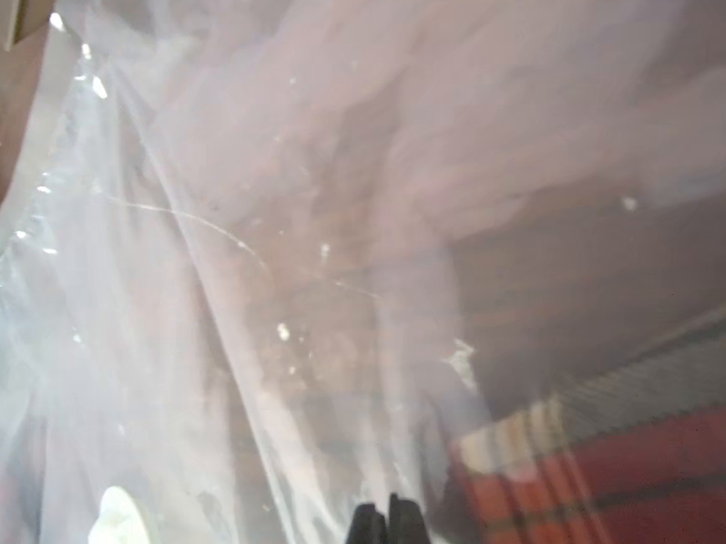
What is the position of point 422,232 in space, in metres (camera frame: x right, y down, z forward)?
(0.013, -0.008, 0.093)

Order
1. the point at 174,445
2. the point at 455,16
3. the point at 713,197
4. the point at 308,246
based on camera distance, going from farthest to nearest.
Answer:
the point at 174,445, the point at 308,246, the point at 455,16, the point at 713,197

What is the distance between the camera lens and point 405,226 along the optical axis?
0.10 metres

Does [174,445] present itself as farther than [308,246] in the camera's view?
Yes

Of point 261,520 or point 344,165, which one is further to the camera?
point 261,520

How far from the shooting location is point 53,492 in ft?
0.74

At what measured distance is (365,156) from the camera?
0.10 m

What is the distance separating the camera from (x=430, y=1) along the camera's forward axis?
9.0cm

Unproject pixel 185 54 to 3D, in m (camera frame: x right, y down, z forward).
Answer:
(-0.056, -0.064, 0.137)

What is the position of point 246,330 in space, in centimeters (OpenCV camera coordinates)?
(-3.4, 1.6, 12.5)

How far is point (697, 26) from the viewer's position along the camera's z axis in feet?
0.23

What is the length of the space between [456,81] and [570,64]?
2.1cm

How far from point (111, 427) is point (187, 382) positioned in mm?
65

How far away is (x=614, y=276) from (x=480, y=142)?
0.110 ft

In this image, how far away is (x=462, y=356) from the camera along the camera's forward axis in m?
0.09

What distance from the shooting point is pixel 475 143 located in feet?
0.28

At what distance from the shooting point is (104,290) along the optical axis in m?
0.17

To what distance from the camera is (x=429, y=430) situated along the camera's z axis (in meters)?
0.10

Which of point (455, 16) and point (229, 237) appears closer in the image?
point (455, 16)

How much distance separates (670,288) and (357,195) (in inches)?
2.50

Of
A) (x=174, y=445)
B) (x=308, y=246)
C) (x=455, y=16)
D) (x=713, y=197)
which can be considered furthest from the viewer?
(x=174, y=445)

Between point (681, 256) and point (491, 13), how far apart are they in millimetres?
53
